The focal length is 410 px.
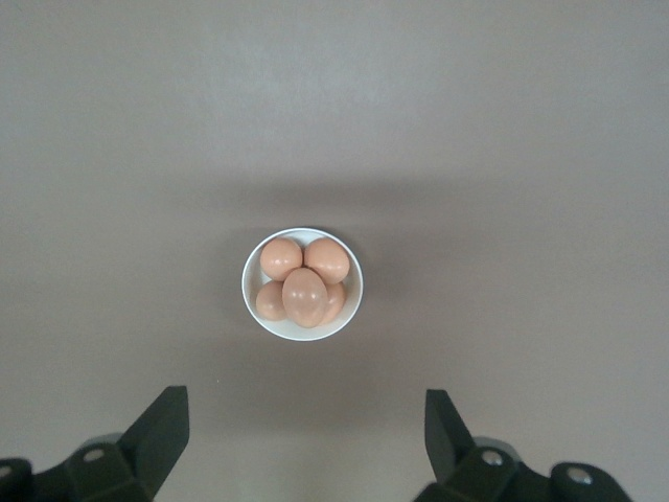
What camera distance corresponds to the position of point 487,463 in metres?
0.10

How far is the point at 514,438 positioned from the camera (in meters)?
0.51

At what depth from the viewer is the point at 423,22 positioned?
374 millimetres

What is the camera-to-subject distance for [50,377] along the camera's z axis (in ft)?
1.54

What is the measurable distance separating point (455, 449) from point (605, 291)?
1.441ft

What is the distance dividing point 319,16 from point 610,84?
0.954 feet

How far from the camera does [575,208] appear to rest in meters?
0.43

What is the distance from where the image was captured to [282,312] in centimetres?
40.0

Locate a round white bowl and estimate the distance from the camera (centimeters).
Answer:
(251, 281), 41.0 centimeters

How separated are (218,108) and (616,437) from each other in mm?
621

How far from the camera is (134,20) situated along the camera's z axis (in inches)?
14.45

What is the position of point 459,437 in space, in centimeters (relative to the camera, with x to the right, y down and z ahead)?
(3.5, 5.3, 11.5)

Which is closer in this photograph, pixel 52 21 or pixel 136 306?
pixel 52 21

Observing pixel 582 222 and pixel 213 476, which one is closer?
pixel 582 222

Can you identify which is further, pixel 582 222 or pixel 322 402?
pixel 322 402

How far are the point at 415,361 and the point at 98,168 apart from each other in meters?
0.40

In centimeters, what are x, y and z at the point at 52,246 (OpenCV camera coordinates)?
(-30.2, -0.7, 42.6)

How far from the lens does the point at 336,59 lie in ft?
1.25
